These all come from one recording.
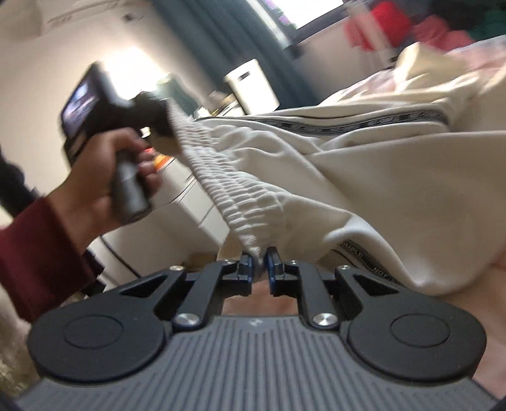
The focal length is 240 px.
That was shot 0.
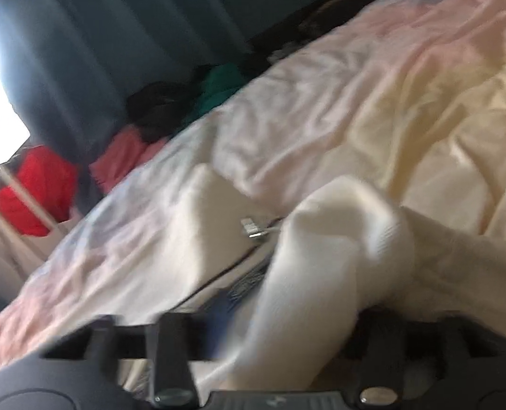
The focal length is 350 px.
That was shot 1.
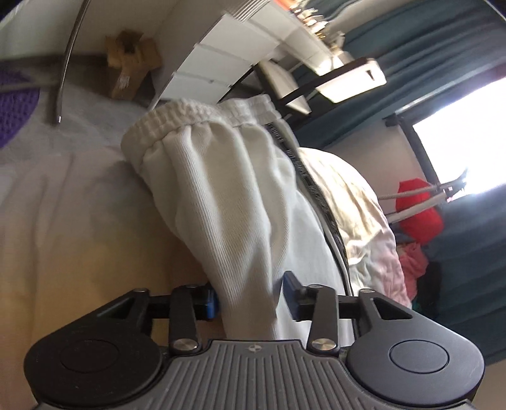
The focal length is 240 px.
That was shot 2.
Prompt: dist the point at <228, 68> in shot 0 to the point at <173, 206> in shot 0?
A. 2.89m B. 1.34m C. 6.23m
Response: B

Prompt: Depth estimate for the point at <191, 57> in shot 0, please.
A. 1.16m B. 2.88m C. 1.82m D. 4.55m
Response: C

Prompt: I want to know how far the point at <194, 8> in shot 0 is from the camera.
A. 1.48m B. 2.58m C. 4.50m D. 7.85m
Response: A

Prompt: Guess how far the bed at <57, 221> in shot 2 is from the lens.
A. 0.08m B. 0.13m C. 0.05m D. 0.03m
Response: B

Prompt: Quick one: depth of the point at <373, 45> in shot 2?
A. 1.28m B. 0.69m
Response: A

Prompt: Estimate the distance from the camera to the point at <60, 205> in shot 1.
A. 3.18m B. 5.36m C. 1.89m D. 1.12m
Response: D

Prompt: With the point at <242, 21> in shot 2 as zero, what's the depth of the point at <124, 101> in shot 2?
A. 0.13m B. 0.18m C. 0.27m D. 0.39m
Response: C

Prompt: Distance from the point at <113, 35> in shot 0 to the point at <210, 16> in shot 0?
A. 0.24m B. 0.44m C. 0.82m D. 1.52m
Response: C

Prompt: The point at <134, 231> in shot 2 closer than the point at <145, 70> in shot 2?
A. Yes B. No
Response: A

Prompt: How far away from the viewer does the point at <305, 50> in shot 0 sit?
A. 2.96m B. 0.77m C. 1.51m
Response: C

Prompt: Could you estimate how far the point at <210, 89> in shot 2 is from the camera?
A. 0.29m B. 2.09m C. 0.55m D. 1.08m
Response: D

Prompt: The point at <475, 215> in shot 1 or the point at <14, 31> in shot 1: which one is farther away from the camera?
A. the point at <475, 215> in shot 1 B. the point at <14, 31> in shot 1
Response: B

